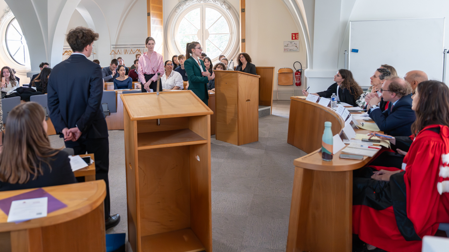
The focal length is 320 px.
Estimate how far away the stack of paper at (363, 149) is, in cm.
242.8
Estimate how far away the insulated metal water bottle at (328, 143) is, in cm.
222.5
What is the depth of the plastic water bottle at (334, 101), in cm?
412.1
